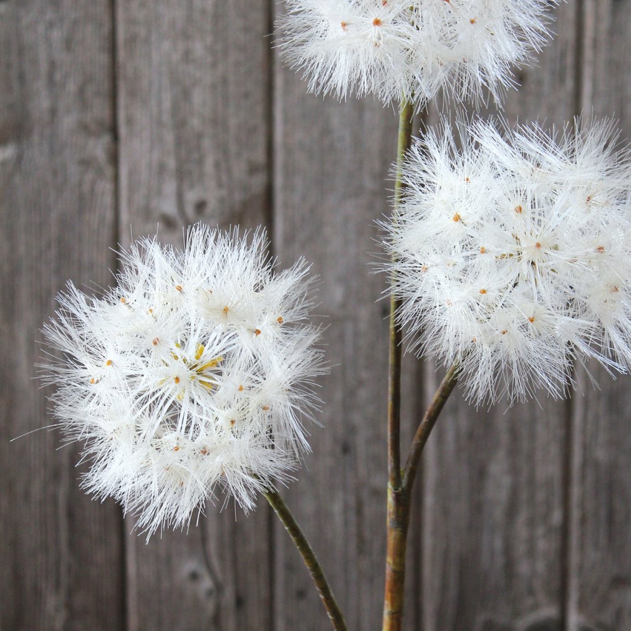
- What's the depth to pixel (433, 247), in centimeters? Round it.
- 40 centimeters
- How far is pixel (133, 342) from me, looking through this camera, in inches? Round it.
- 16 inches
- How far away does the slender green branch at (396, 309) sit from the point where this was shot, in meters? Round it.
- 0.42 meters
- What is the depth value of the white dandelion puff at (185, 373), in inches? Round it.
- 16 inches
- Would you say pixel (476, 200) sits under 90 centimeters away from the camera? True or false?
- true
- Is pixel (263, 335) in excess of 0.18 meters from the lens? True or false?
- true
